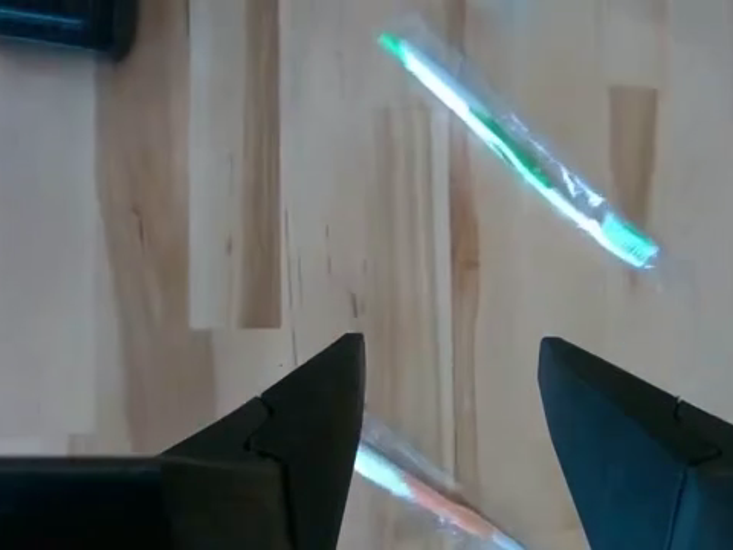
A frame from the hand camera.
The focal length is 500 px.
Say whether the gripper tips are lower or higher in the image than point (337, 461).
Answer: higher
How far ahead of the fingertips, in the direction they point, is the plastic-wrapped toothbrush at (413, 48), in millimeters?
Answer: 186 millimetres
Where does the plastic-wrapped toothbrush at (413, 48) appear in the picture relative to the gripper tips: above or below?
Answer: above
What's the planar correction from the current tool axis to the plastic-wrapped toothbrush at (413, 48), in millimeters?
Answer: 8 millimetres to the left, 81 millimetres up
